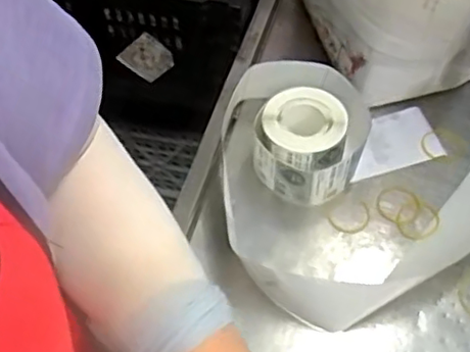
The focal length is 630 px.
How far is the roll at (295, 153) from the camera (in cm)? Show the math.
Opposite edges: (301, 86), (301, 206)
Actual span ≈ 12.3 cm
Span in the image = 206 - 86 = 120 px
Depth = focal length · actual span / span in the image = 630 · 12.3 / 120 = 64.6 cm
